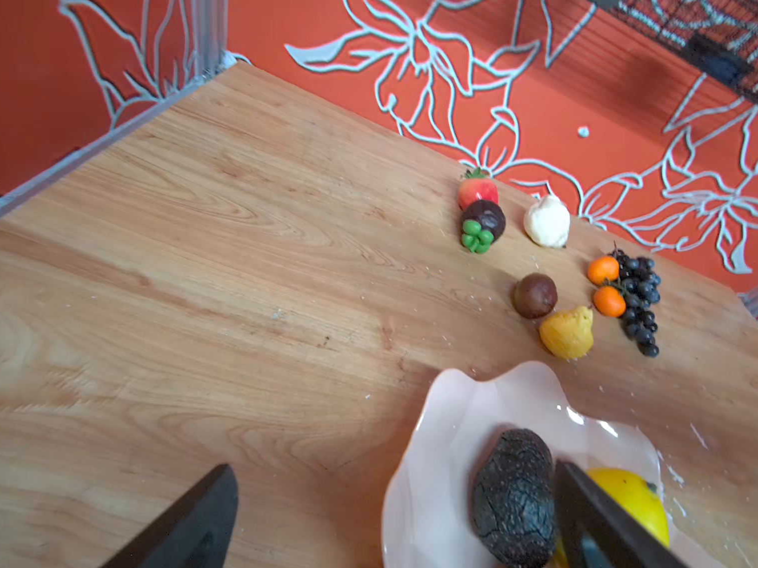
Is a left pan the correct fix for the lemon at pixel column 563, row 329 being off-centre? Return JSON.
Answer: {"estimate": "no"}
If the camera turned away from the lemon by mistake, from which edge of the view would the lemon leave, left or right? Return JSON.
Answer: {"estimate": "right"}
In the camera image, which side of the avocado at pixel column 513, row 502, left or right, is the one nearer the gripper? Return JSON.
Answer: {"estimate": "left"}
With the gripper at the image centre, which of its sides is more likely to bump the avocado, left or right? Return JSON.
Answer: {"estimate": "right"}
